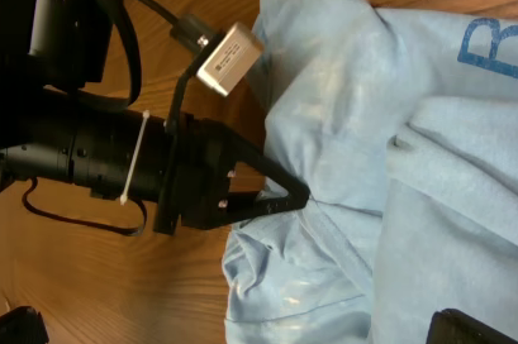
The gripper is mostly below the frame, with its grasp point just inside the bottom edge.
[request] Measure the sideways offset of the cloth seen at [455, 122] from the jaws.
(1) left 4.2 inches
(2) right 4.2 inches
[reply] (2)
